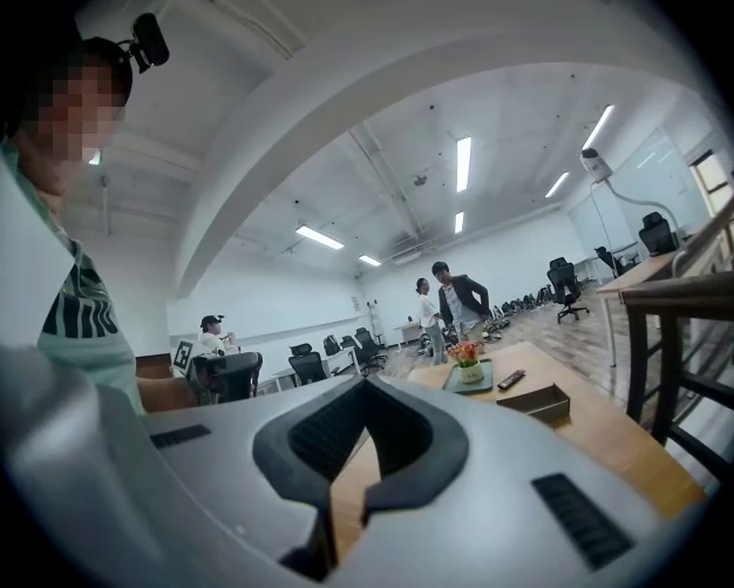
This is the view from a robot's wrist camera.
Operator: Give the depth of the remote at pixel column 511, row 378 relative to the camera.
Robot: 58 cm
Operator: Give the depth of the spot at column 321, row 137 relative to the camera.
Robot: 73 cm
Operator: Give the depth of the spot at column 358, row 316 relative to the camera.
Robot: 614 cm
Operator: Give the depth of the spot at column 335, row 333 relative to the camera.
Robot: 490 cm
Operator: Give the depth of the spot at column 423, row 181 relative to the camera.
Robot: 219 cm
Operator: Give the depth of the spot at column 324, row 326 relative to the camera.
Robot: 455 cm
